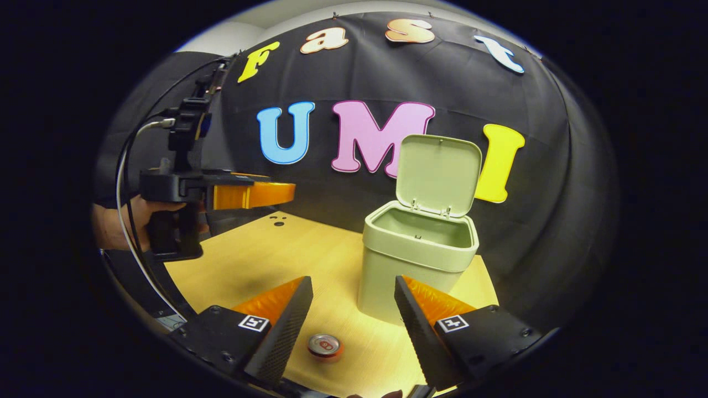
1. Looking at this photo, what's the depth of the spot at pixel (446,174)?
36.1 cm.
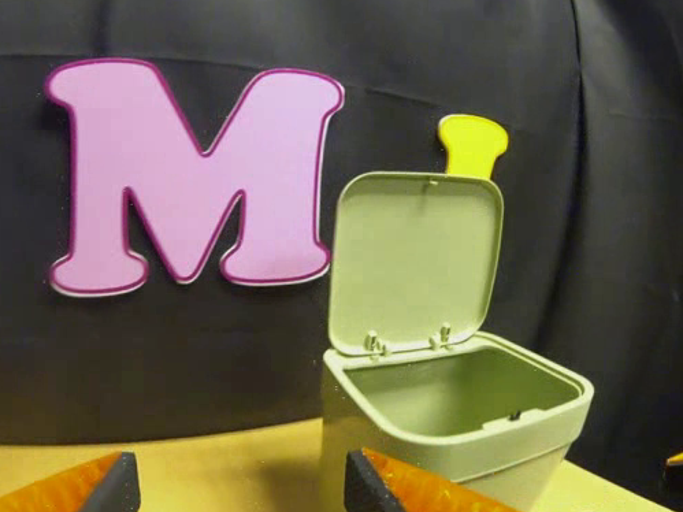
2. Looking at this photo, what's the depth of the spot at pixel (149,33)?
38.8 cm.
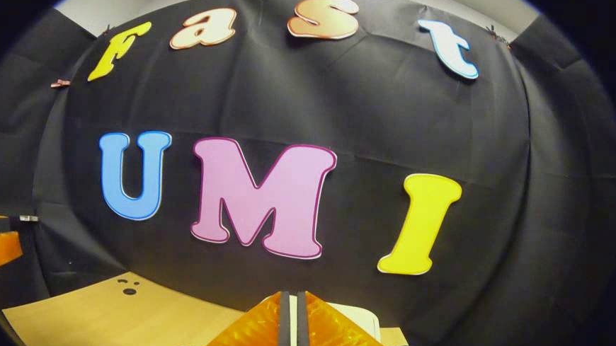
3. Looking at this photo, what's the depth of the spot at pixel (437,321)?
49.7 cm.
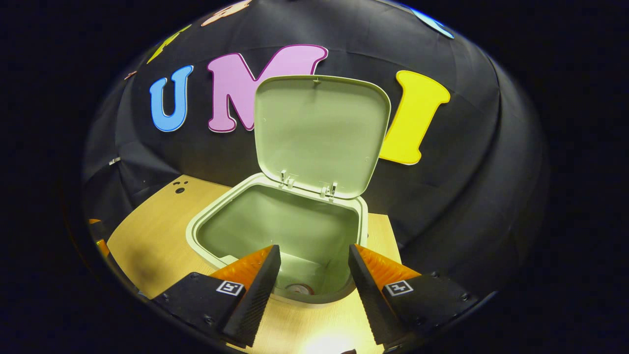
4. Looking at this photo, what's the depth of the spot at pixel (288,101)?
19.2 cm.
